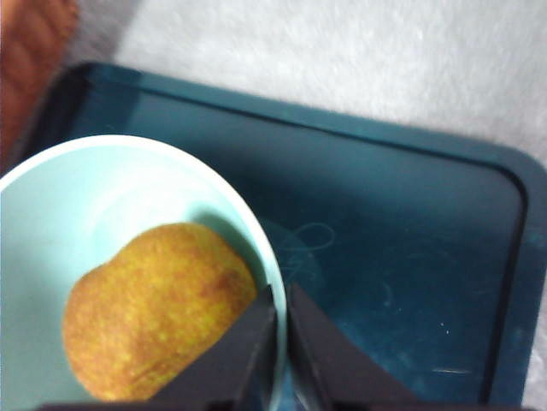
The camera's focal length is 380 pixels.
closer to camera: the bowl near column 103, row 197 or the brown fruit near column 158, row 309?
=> brown fruit
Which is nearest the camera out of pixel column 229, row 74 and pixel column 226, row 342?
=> pixel column 226, row 342
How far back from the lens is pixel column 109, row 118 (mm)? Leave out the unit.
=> 218
